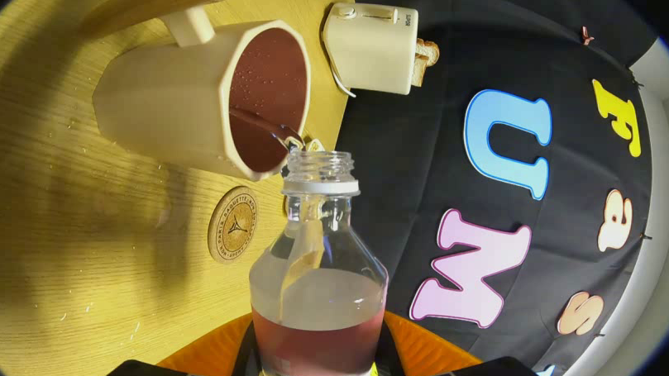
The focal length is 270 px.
**Which is at a greater distance from the camera, pixel column 430, row 213 or pixel column 161, row 87? Reply in plain English.**
That would be pixel column 430, row 213.

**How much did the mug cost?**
I can't tell the mug's price from a photo.

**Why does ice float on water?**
Ice floats because it is less dense than liquid water.

**What distance is the bottle located at column 317, row 297 from the camera at? Reply in plain English.**
I'd say 0.09 m.

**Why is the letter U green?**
The letter U is actually blue, not green.

**From where this photo was taken, how far away is pixel column 225, row 85? Reply in plain English.**
Its depth is about 0.08 m.

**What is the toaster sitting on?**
The toaster is on the wooden table, in front of the black cloth.

**What depth would a depth sensor at the camera report for the cup located at column 208, row 99? Reply in plain English.**
Roughly 0.08 m.

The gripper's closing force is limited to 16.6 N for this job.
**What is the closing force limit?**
16.6 N

